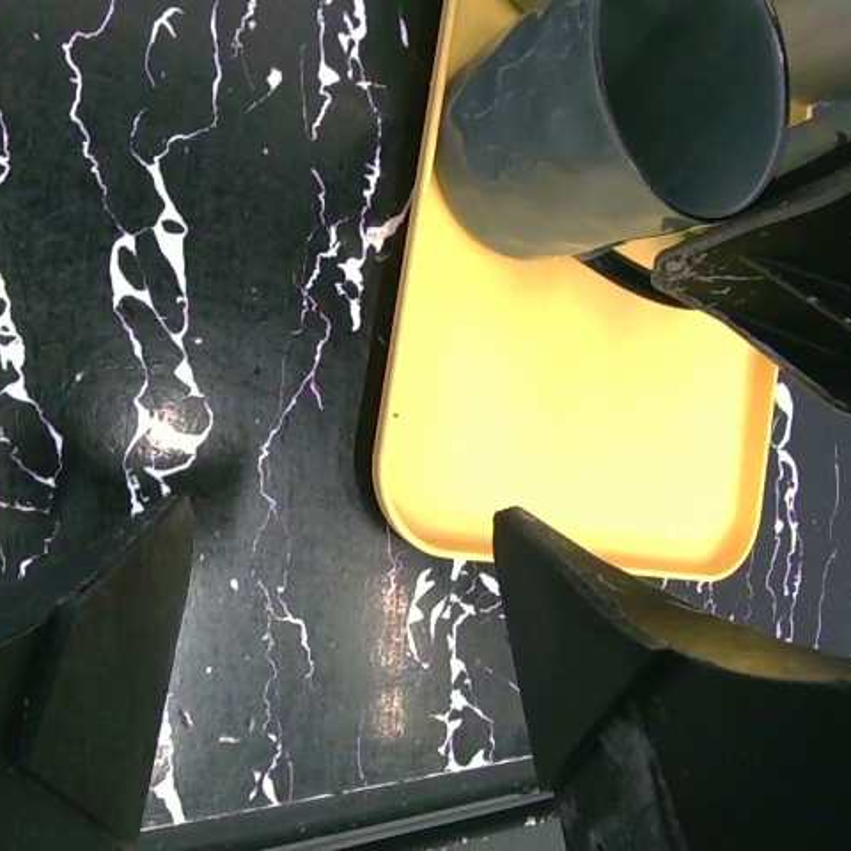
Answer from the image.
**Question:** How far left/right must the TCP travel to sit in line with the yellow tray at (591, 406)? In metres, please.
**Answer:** right: 0.106

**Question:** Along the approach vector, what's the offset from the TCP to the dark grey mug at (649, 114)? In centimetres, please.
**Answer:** 17.8

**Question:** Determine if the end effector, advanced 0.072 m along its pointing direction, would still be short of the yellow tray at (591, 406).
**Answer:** yes

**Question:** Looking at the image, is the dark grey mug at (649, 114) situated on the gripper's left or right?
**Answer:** right

